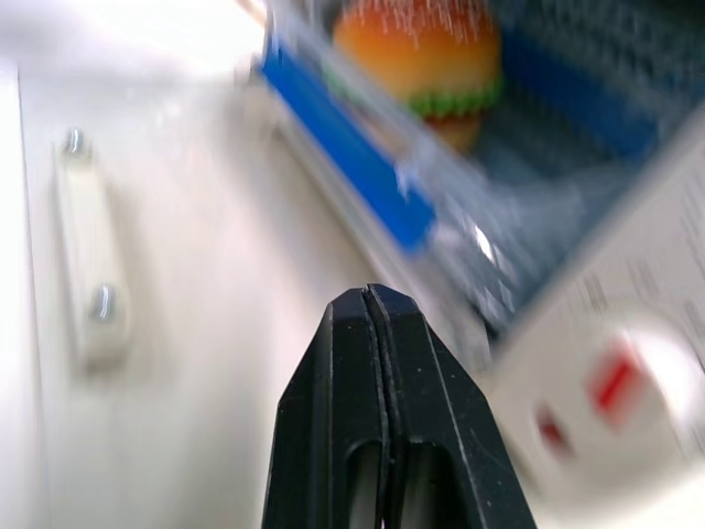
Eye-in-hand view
Q1. I need to know which is nearer the camera, pixel column 66, row 183 or pixel column 127, row 467.
A1. pixel column 127, row 467

Q2. How far is pixel column 66, row 183 away from pixel column 283, row 414? I need it in millimeters. Roughly is fine.
A2. ~215 mm

Q3. Camera-to-pixel column 682, row 154 range? I need it in millimeters. Roughly is fine.
A3. ~106 mm

Q4. I need to know which is nearer the camera, pixel column 633, row 288 or pixel column 405, row 283.
A4. pixel column 633, row 288

